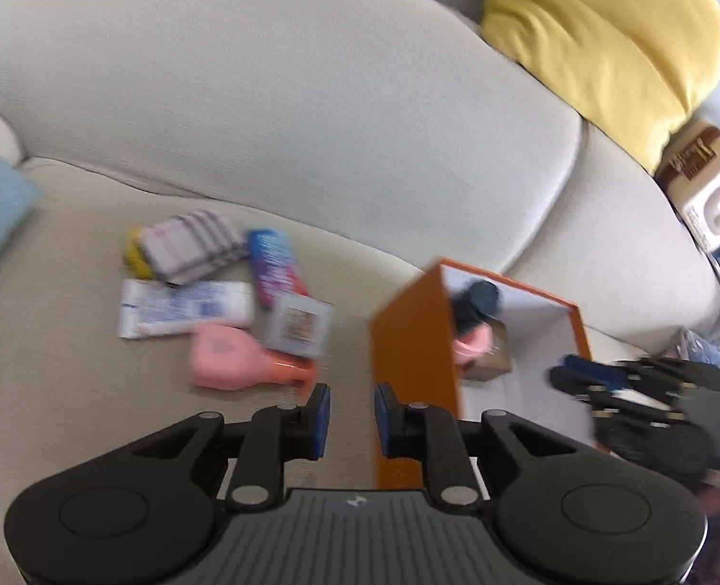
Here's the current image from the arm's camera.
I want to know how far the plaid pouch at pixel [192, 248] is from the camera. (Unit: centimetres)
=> 27.4
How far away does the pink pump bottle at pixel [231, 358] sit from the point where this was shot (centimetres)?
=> 24.0
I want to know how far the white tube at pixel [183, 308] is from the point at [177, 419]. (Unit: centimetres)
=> 8.8
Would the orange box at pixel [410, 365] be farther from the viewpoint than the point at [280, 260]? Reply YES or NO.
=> NO
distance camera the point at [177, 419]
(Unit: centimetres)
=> 23.2
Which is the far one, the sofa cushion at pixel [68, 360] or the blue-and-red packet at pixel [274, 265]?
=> blue-and-red packet
